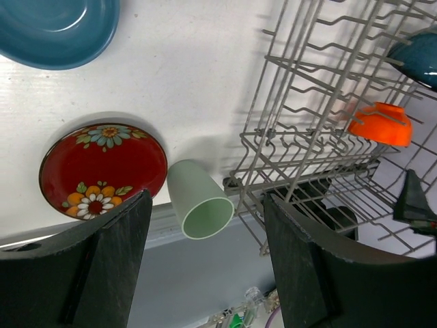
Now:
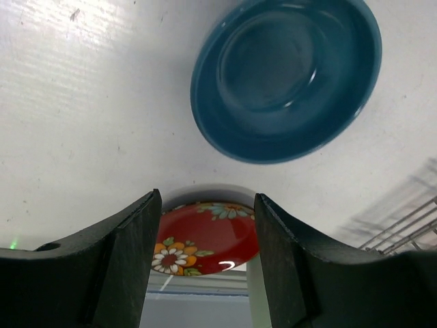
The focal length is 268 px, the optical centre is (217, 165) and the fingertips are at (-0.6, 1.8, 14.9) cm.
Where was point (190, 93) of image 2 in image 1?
out of view
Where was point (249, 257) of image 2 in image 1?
[161, 183]
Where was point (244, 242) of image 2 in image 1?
[151, 167]
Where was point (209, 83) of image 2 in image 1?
out of view
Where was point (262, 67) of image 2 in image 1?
out of view
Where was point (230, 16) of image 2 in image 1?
out of view
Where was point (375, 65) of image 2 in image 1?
out of view
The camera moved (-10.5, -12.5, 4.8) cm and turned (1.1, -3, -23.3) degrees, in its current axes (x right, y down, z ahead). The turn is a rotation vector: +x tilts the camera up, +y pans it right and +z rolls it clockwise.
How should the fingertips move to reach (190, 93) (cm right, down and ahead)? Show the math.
In image 1: out of view, so can't triangulate
Depth by eye ≈ 15.5 cm
Right of the camera = (x − centre x) × depth ÷ focal length = (190 − 217) × 15.5 ÷ 268 = -1.6 cm
Down from the camera = (y − centre y) × depth ÷ focal length = (93 − 165) × 15.5 ÷ 268 = -4.2 cm
From the fingertips = (right, down, depth) − fingertips = (-1.6, -4.2, 15.5) − (-0.6, 1.8, 14.9) = (-1.0, -6.0, 0.6) cm
Between the fingers? no
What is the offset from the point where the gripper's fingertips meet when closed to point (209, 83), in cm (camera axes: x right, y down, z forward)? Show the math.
In image 1: out of view, so can't triangulate
Depth by eye ≈ 17.3 cm
Right of the camera = (x − centre x) × depth ÷ focal length = (209 − 217) × 17.3 ÷ 268 = -0.5 cm
Down from the camera = (y − centre y) × depth ÷ focal length = (83 − 165) × 17.3 ÷ 268 = -5.3 cm
From the fingertips = (right, down, depth) − fingertips = (-0.5, -5.3, 17.3) − (-0.6, 1.8, 14.9) = (0.1, -7.1, 2.4) cm
Between the fingers? no
